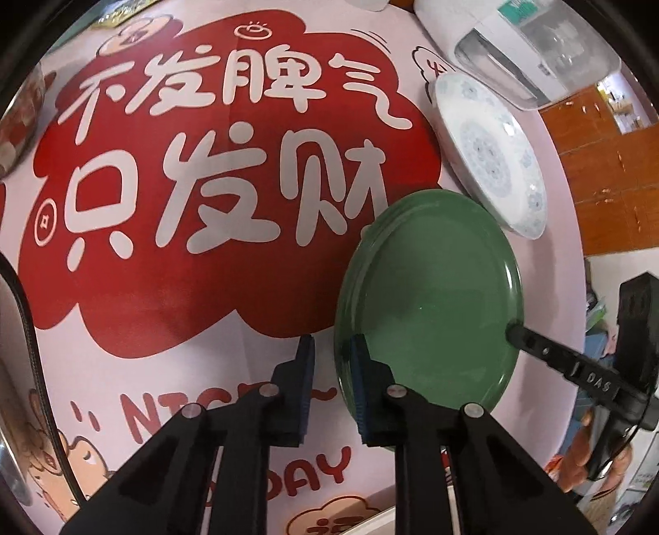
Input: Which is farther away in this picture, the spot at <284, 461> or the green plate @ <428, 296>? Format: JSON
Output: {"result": "green plate @ <428, 296>"}
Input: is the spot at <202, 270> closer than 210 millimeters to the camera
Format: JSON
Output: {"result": true}
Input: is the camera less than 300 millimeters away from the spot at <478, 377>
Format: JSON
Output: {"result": true}
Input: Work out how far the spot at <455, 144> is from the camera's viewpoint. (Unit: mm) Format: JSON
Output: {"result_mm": 140}
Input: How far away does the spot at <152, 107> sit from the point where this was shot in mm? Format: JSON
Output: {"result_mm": 104}
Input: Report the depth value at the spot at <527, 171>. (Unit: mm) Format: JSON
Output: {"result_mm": 205}
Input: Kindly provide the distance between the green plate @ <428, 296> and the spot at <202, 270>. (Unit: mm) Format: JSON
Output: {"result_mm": 131}
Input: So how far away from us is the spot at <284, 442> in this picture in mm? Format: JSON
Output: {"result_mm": 62}
